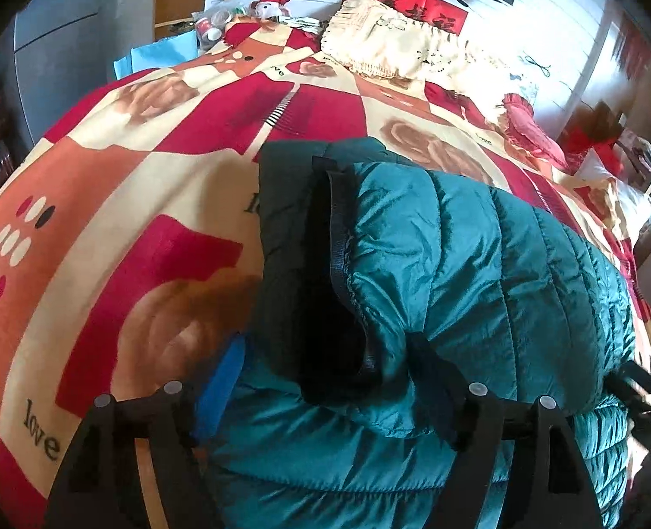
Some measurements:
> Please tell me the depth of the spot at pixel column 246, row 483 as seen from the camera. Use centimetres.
8.1
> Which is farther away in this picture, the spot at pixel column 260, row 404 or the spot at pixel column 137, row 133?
spot at pixel column 137, row 133
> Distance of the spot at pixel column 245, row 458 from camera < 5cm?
no
